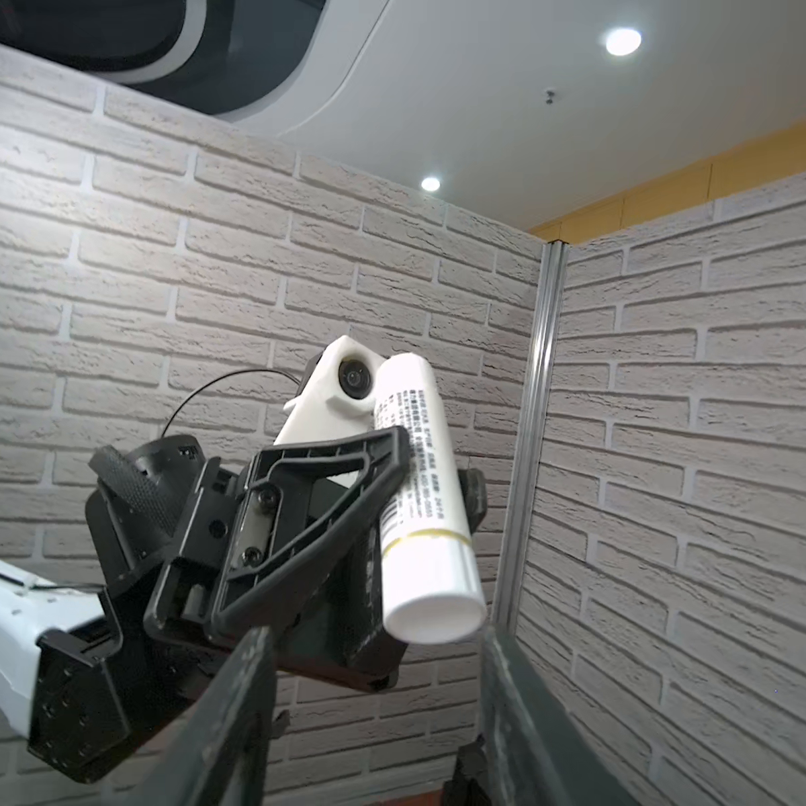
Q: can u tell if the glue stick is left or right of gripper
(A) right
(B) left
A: (A) right
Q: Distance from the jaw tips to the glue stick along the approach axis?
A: 1.1 cm
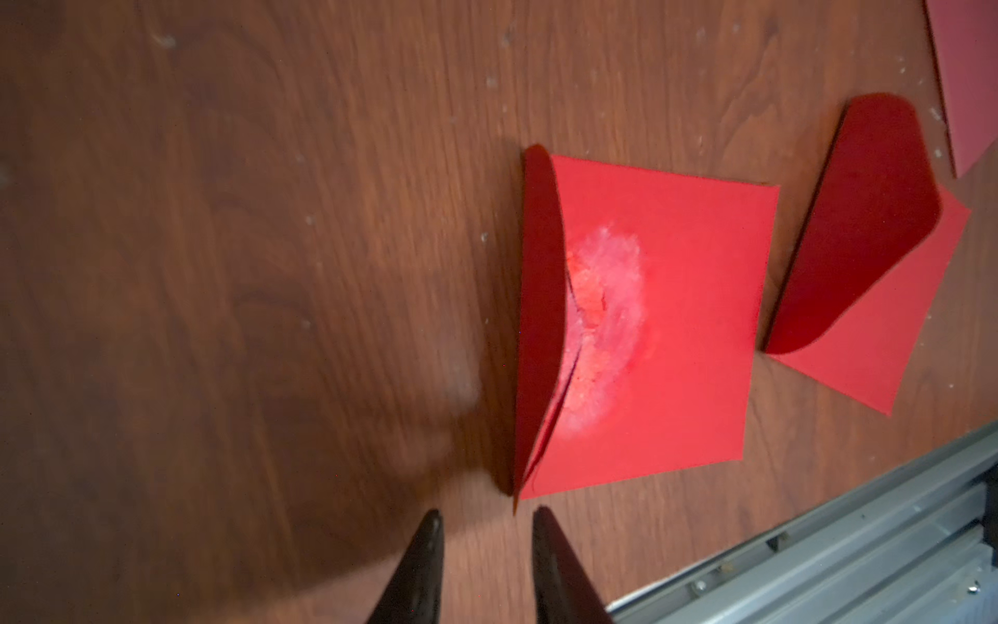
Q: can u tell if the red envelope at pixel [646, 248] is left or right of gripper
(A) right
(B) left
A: (A) right
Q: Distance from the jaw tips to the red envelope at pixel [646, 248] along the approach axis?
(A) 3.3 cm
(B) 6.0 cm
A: (B) 6.0 cm
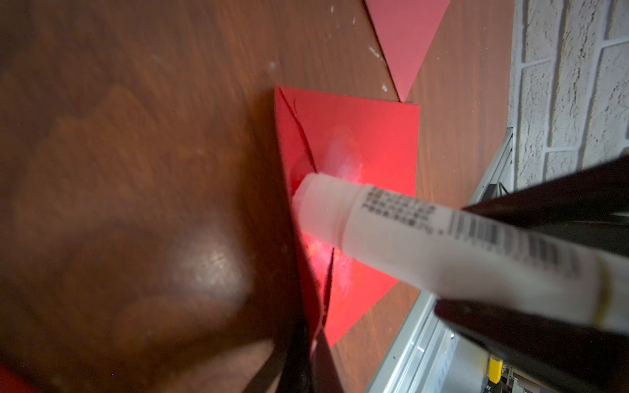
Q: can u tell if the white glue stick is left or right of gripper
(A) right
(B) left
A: (A) right
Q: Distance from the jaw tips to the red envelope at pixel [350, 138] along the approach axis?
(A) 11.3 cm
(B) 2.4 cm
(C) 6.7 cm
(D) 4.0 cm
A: (D) 4.0 cm
